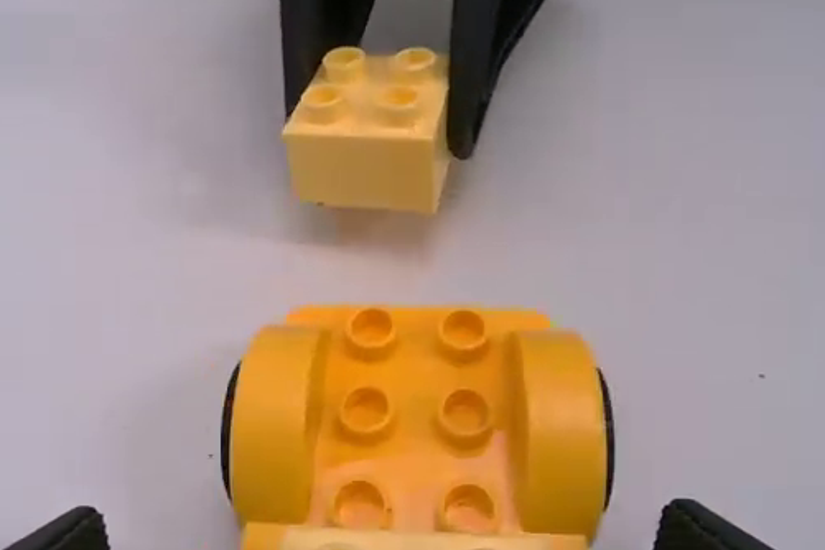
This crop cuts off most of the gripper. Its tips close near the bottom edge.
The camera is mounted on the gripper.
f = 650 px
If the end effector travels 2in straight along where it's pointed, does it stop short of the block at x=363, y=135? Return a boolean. true
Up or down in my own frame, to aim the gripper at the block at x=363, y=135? up
